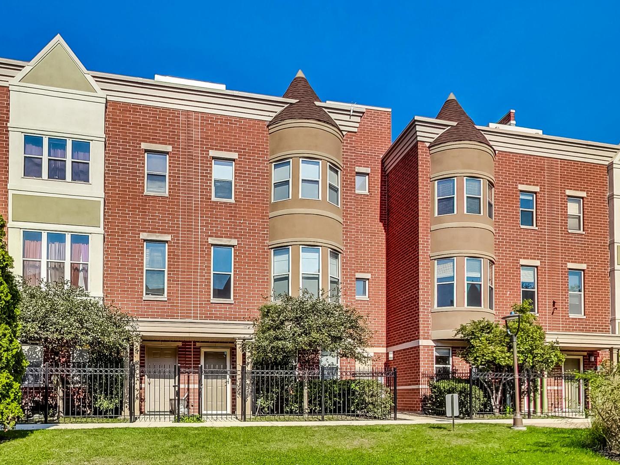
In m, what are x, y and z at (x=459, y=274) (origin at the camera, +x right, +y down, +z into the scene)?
(5.02, 1.41, 25.30)

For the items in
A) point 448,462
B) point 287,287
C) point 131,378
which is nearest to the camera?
point 448,462

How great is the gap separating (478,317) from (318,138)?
26.5ft

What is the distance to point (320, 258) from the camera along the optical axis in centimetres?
2510

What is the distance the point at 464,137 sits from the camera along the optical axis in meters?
25.9

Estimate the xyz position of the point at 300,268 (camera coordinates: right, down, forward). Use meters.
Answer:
(-0.32, 1.21, 24.81)

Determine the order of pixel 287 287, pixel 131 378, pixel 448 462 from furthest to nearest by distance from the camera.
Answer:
1. pixel 287 287
2. pixel 131 378
3. pixel 448 462

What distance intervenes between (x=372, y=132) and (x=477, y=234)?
5.96m

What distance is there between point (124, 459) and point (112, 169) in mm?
11827

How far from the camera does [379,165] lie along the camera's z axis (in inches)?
1124

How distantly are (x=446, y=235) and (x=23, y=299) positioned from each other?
13.7m

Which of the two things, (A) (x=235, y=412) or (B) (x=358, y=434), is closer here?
(B) (x=358, y=434)

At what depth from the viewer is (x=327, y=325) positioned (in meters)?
22.2

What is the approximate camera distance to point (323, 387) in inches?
817

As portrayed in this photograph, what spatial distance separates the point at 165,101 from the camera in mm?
25193

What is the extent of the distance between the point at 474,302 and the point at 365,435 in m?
8.86

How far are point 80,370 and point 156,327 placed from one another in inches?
122

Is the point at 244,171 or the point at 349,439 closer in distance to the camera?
the point at 349,439

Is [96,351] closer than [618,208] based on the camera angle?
Yes

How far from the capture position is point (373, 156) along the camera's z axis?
28.5 meters

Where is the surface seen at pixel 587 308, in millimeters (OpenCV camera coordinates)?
(10283, 2817, 27950)

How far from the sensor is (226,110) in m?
25.8

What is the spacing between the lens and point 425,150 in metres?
26.4
